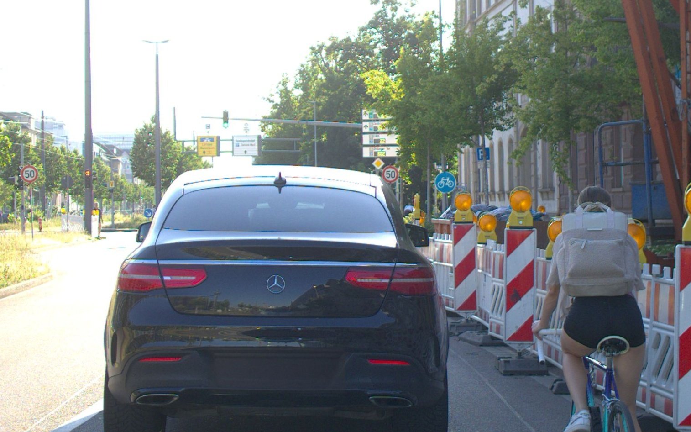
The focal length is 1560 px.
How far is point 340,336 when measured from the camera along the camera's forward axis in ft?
27.2

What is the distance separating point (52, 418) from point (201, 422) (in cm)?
217

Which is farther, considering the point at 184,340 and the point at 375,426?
the point at 375,426

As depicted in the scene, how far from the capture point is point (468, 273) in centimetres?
1807

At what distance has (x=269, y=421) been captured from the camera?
862 cm

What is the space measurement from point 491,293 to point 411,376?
10.1m

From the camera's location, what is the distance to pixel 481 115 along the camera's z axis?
1655 inches

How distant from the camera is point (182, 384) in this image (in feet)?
27.2

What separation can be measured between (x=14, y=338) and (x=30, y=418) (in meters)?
6.29

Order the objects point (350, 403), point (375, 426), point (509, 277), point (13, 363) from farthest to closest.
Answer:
point (509, 277), point (13, 363), point (375, 426), point (350, 403)

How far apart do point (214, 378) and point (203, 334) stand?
0.24m

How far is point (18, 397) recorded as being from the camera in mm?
12102

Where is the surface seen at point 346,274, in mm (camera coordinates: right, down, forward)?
(4, 307, 8330)

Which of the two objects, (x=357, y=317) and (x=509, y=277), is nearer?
(x=357, y=317)

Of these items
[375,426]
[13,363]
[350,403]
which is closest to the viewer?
[350,403]

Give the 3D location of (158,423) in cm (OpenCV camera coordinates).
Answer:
(-107, 117, 893)

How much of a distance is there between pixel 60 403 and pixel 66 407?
367mm

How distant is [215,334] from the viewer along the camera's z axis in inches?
325

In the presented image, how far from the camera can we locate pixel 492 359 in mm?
15376

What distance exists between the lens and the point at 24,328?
18543 millimetres

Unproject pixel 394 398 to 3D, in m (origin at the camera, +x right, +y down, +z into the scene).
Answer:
(0.26, 0.96, 8.31)

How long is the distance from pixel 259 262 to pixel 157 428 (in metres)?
1.20

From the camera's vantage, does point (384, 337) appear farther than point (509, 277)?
No
